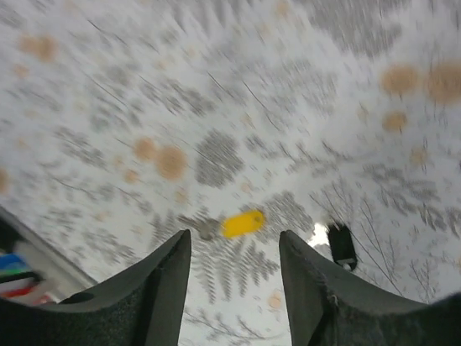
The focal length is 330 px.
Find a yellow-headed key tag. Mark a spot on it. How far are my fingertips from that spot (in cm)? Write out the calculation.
Where the fingertips would meet: at (235, 236), depth ~ 14.9 cm
Yellow-headed key tag: at (249, 221), depth ~ 34.5 cm
Ahead = object depth - fingertip depth = 34.5 - 14.9 = 19.6 cm
Right of the fingertips ~ 1.4 cm
Down from the fingertips ~ 0.9 cm
Distance = sqrt(ahead**2 + right**2 + down**2) = sqrt(19.6**2 + 1.4**2 + 0.9**2) = 19.7 cm
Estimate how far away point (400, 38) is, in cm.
30.2
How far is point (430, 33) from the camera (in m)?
0.294
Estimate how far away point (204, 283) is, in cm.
36.5
